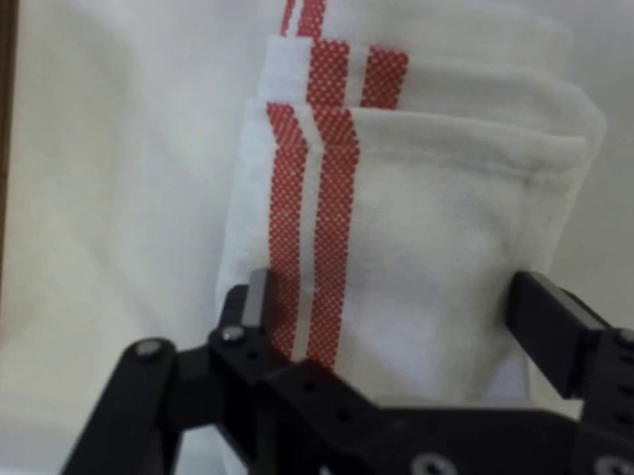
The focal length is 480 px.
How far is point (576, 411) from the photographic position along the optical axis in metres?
0.189

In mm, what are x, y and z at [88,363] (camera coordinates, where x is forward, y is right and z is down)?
(192, -92, 51)

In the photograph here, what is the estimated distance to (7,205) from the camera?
0.596 ft

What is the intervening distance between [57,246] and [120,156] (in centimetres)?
4.4

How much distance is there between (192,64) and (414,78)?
0.262 ft

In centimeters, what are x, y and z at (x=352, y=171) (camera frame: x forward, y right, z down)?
(14.3, 1.0, -1.9)

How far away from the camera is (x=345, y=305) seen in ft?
0.499

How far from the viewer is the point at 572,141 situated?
0.143 meters

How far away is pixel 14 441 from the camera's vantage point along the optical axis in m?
0.197

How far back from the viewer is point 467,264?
0.148 metres

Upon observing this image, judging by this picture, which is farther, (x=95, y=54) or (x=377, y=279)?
(x=95, y=54)

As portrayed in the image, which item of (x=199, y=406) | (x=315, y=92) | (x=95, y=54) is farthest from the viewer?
(x=95, y=54)

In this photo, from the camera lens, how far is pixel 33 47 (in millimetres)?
171

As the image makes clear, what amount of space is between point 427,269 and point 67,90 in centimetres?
14.1

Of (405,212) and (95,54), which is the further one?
(95,54)

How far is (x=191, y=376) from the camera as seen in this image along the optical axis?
0.108 m

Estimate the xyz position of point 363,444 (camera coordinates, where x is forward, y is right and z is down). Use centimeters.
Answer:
(7.7, 0.7, 3.3)

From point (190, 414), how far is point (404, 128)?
0.095 metres

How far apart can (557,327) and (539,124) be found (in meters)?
0.059

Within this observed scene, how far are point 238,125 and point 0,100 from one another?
0.084 metres

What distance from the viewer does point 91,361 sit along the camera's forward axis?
191mm

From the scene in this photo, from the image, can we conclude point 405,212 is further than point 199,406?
Yes

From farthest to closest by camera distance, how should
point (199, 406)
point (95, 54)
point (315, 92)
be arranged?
point (95, 54), point (315, 92), point (199, 406)
